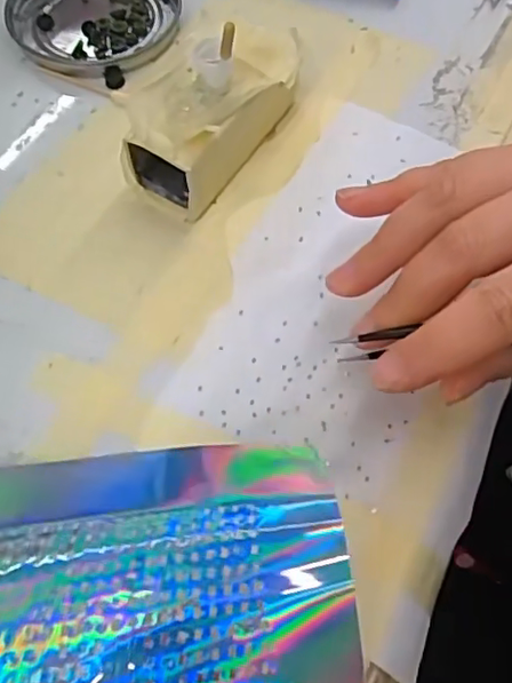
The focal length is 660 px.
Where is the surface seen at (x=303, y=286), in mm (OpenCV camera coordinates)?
(18, -21, 247)

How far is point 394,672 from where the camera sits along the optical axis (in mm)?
197

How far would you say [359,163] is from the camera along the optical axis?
271 mm

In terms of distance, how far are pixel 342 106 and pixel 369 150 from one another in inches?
1.05

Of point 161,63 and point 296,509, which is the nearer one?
point 296,509

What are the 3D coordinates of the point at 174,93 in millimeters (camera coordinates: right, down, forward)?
(-31, -93, 244)

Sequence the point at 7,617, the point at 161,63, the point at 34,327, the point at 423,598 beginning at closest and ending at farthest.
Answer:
1. the point at 7,617
2. the point at 423,598
3. the point at 34,327
4. the point at 161,63

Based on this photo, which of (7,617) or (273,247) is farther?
(273,247)

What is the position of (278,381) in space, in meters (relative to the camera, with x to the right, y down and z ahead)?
(0.008, 0.013, 0.231)

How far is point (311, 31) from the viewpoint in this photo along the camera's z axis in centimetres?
30.7

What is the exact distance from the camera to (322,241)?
0.255m

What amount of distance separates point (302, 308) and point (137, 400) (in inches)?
2.63

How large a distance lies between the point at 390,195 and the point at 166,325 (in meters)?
0.091

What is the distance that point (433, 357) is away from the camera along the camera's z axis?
0.193 meters

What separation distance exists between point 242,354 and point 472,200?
9.3cm

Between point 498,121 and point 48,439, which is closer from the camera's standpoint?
point 48,439

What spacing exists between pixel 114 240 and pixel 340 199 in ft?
0.294

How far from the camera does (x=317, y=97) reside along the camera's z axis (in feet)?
0.941

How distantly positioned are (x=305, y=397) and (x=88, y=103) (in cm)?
16.3

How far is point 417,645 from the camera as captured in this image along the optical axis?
20.5 centimetres

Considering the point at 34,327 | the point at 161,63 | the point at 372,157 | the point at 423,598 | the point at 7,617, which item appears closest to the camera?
the point at 7,617

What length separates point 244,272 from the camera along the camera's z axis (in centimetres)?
24.9

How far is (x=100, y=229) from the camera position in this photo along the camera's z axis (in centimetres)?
25.8
